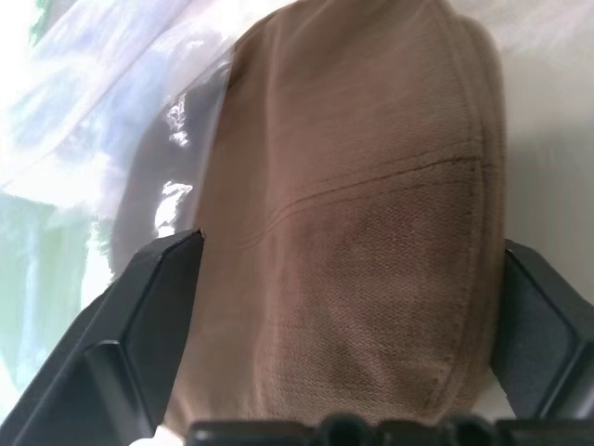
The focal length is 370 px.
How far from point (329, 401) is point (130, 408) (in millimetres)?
47

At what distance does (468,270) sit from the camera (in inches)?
3.11

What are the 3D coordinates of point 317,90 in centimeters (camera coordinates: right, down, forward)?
(0.7, -4.6, 12.6)

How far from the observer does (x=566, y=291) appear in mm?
71

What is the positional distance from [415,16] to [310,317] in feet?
0.305

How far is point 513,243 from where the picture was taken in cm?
8.6

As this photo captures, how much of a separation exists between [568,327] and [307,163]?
7.9cm

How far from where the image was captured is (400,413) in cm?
8.1

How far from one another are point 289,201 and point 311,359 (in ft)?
0.161

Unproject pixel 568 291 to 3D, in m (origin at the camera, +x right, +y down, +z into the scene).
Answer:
(0.053, 0.013, 0.071)

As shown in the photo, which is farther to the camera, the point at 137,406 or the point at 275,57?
the point at 275,57

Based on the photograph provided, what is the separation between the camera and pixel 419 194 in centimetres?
8.5

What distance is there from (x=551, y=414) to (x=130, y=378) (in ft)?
0.253

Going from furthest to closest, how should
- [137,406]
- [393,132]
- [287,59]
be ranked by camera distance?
[287,59] → [393,132] → [137,406]

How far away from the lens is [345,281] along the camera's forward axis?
0.095 meters

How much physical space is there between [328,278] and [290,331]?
19 millimetres

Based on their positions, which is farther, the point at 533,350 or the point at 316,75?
the point at 316,75

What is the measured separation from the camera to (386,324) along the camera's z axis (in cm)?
8.5

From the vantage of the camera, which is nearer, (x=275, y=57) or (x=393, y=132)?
(x=393, y=132)

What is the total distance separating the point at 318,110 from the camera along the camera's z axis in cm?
12.2

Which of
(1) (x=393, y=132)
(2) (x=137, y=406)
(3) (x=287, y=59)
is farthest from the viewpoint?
(3) (x=287, y=59)

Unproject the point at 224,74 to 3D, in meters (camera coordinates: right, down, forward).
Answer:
(-0.035, -0.073, 0.176)

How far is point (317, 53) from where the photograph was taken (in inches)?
5.15
